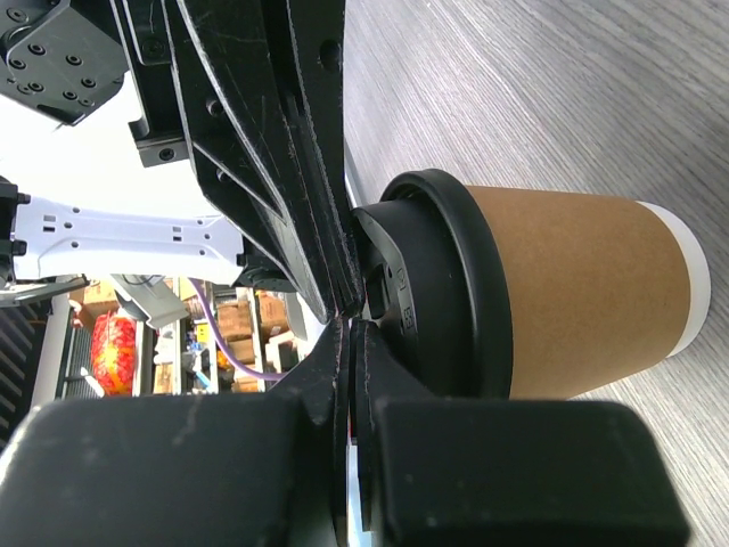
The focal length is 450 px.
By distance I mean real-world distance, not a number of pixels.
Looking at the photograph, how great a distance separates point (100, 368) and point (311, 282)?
3860 mm

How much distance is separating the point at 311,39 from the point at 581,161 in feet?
0.408

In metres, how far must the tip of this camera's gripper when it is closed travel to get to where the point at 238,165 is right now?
0.068

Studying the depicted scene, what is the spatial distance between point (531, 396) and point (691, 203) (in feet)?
0.286

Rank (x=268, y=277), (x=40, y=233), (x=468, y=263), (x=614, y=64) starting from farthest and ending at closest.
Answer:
(x=268, y=277) > (x=40, y=233) > (x=614, y=64) > (x=468, y=263)

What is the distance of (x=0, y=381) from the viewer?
3.190 metres

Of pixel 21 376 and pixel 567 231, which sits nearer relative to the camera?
pixel 567 231

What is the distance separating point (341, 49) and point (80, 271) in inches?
15.09

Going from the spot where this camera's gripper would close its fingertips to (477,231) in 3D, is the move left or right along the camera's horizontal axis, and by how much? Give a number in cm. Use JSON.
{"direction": "right", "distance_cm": 3.0}

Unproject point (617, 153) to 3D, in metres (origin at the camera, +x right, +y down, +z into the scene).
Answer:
(0.096, -0.046, 0.169)

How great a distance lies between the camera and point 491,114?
0.248 meters

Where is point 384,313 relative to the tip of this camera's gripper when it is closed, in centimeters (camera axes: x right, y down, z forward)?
(0.8, -0.6, -1.7)

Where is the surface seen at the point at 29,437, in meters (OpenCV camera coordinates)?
(-0.025, 0.012, 0.033)

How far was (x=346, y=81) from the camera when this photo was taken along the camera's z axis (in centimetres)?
52.6

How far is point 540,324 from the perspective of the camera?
112mm

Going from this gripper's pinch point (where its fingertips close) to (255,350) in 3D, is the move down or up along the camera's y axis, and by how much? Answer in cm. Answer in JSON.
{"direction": "down", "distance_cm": 60.6}

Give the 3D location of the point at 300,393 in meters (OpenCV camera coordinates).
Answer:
(-0.012, 0.022, 0.081)

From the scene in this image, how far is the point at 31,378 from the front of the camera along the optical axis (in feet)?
11.119

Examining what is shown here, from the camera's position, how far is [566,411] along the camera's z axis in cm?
3.4

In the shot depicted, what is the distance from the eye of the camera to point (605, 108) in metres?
0.173

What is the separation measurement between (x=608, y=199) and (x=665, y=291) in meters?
0.034

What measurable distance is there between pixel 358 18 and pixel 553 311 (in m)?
0.447

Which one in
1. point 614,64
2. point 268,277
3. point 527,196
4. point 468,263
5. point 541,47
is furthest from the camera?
point 268,277

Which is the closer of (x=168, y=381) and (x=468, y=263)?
(x=468, y=263)

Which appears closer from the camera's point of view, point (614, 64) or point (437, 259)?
point (437, 259)

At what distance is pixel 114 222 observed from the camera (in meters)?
0.412

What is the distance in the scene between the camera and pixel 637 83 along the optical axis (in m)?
0.158
